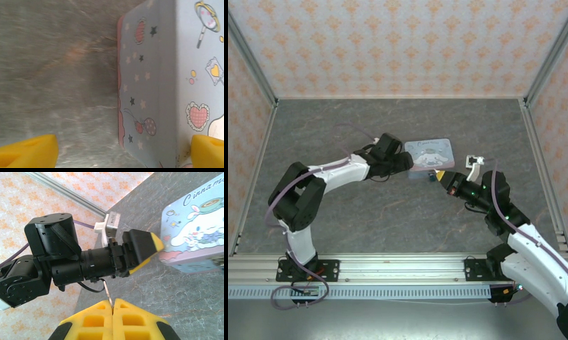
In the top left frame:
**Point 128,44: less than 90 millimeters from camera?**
No.

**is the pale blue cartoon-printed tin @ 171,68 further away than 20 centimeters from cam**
No.

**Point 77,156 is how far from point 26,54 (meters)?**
0.087 meters.

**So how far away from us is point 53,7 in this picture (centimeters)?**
13.0 centimeters.

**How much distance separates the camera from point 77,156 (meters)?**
0.144 meters.

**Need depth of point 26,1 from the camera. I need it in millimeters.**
123 millimeters.

